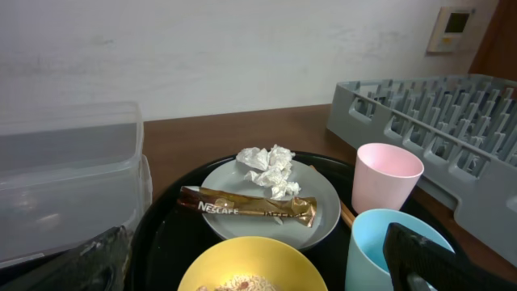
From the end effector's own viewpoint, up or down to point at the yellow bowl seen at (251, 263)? Down.
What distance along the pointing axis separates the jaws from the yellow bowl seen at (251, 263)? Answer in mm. 112 millimeters.
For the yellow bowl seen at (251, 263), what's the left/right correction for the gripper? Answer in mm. Left: 7 millimeters.
